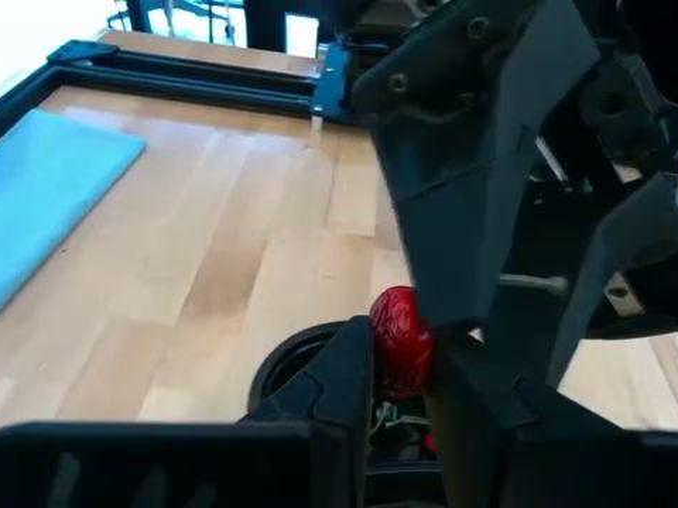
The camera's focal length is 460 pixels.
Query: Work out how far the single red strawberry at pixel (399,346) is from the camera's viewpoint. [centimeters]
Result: 9.9
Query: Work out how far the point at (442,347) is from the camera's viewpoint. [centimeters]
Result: 8.6
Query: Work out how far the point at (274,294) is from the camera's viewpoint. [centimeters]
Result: 36.2
